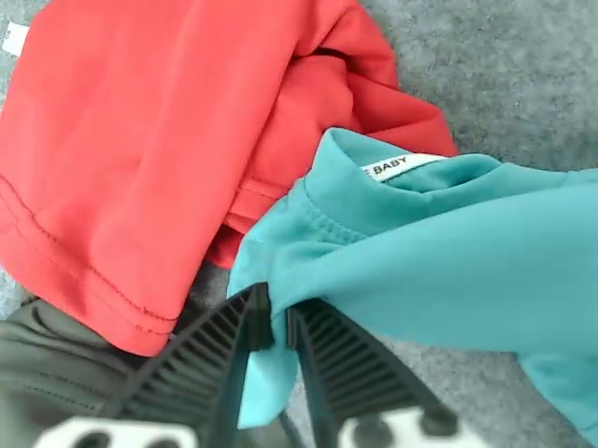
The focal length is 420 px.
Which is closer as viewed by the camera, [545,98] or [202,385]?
[202,385]

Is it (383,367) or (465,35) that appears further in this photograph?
(465,35)

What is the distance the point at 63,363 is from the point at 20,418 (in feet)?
0.080

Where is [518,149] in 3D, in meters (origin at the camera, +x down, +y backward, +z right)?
(-0.034, -0.189, 0.098)

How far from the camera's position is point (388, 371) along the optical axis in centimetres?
9.1

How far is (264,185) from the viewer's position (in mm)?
150

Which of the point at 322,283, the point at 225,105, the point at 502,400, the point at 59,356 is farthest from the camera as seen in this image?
the point at 502,400

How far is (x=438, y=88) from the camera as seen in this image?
19.1cm

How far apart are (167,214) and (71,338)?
0.074 metres

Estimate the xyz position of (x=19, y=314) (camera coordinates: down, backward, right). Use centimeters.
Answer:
(3.9, -18.7, -12.3)

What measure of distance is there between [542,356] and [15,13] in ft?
0.970

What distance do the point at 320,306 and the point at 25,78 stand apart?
0.175 meters

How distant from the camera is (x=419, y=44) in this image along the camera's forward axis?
7.51 inches

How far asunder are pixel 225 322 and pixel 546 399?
16.3cm

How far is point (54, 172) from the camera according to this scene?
0.183m

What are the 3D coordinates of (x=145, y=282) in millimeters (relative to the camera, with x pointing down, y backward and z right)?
(21, -158, -57)

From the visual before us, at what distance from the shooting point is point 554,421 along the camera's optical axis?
0.194m

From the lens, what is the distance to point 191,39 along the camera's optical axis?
5.88 inches

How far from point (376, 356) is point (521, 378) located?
136mm

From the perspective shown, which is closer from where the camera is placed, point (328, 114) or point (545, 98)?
point (328, 114)

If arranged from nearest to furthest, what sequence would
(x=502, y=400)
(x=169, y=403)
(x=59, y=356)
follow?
1. (x=169, y=403)
2. (x=59, y=356)
3. (x=502, y=400)

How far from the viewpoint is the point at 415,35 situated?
19.1cm

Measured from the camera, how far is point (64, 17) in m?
0.192
